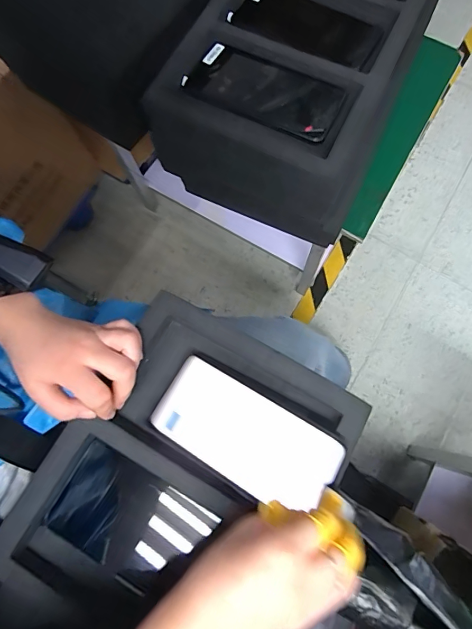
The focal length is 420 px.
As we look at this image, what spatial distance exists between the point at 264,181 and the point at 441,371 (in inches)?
31.10

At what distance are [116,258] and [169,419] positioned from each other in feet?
2.695

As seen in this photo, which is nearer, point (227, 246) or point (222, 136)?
point (222, 136)

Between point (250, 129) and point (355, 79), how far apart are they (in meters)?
0.123

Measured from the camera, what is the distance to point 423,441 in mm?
979

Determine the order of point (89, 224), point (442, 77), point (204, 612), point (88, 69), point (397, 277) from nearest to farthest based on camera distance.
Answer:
1. point (204, 612)
2. point (88, 69)
3. point (442, 77)
4. point (397, 277)
5. point (89, 224)

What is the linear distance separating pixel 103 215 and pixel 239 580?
103.1 centimetres

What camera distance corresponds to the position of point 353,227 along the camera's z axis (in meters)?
0.571

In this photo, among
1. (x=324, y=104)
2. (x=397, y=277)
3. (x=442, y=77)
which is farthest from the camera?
(x=397, y=277)

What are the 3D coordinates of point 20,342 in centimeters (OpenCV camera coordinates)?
(-18.1, 2.1, 37.6)

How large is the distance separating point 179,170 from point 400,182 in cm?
81.8

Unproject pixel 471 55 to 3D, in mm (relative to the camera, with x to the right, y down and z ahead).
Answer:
(732, -805, 1150)

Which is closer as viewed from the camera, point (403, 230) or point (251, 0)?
point (251, 0)

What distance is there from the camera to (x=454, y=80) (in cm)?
115.9

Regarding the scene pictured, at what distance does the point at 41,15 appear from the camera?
15.97 inches

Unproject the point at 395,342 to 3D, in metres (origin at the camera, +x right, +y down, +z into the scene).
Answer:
(0.396, 0.064, 1.027)

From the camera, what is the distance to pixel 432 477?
86.9 centimetres

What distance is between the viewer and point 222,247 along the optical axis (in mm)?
1105

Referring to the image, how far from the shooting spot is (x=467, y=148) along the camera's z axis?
3.591 ft

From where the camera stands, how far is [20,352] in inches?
14.60

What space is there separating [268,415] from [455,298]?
0.847 meters

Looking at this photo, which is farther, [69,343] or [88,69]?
[88,69]

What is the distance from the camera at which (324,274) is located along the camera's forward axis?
3.427 feet
